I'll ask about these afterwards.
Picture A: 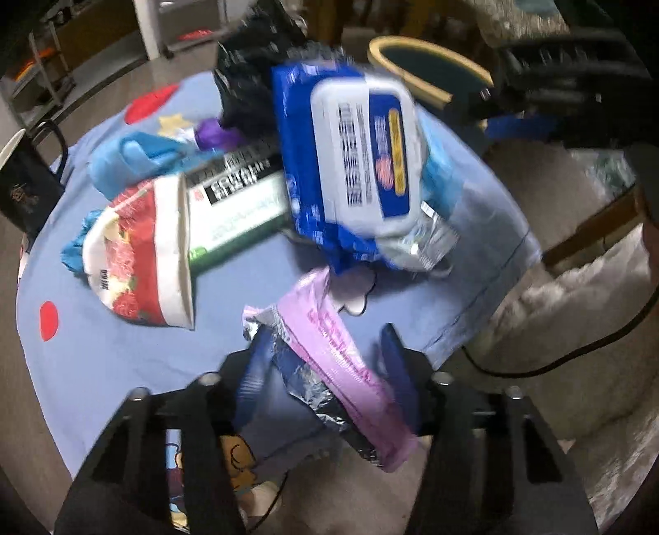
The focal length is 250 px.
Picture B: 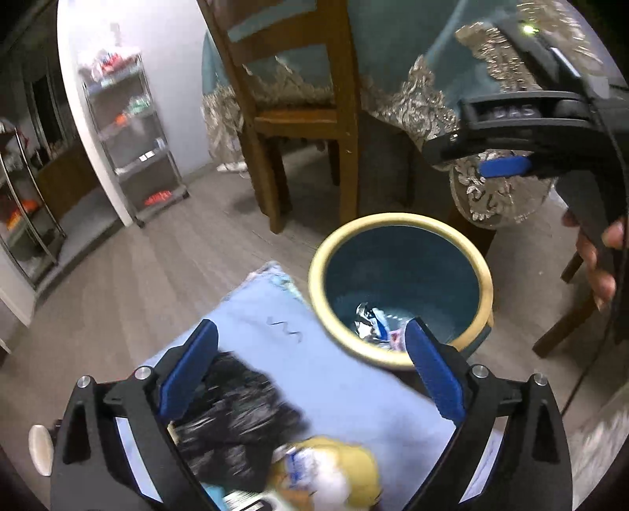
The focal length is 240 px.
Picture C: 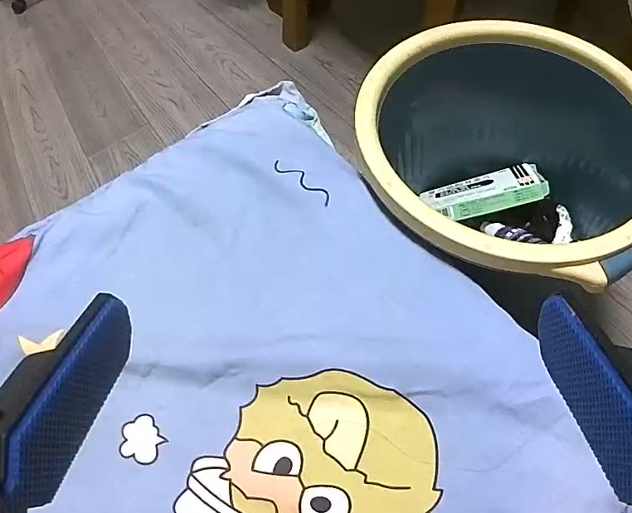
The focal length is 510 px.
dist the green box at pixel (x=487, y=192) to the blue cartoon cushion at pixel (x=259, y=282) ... 272 mm
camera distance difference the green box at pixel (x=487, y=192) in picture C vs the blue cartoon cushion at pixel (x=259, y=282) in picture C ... 158 mm
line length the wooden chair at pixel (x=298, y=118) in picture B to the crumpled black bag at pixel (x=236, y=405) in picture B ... 531 mm
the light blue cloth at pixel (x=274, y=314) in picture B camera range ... 313 mm
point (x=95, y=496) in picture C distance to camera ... 264 mm
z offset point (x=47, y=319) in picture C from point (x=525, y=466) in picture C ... 76 mm
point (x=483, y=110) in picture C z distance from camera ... 477 mm
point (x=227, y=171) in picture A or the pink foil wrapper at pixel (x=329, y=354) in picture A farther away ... point (x=227, y=171) in picture A
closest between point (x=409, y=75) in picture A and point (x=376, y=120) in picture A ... point (x=376, y=120) in picture A
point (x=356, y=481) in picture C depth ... 261 mm
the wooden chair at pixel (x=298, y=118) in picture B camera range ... 474 mm
